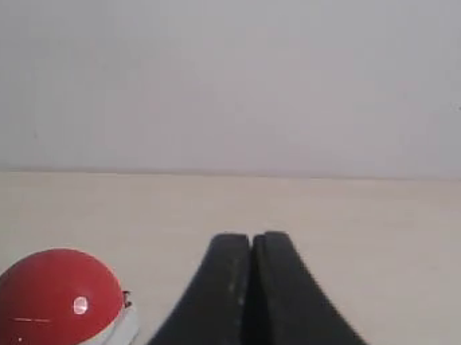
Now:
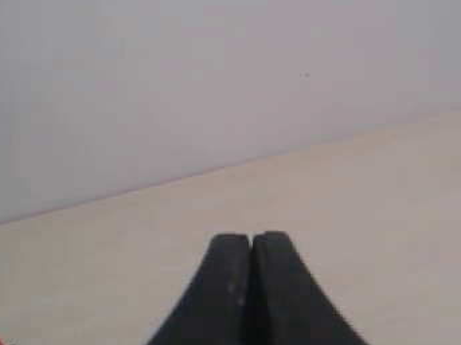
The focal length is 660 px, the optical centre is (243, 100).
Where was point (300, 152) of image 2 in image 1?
[432, 183]
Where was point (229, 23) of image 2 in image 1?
[394, 36]
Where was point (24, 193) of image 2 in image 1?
[156, 151]
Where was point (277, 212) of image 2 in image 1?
[398, 237]
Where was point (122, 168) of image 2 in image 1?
[252, 152]
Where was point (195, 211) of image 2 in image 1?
[314, 213]
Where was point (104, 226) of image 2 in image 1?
[223, 202]
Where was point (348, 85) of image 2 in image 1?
out of view
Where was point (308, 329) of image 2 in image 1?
on the gripper
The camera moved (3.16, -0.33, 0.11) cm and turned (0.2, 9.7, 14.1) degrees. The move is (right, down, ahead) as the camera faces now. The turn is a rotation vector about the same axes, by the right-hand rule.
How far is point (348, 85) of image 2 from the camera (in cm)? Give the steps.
Match in image 1: out of view, so can't triangulate
Depth ≈ 68.6 cm
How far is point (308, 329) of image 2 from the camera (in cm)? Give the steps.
Match in image 1: it moves with the camera, so can't triangulate
Depth ≈ 8.3 cm
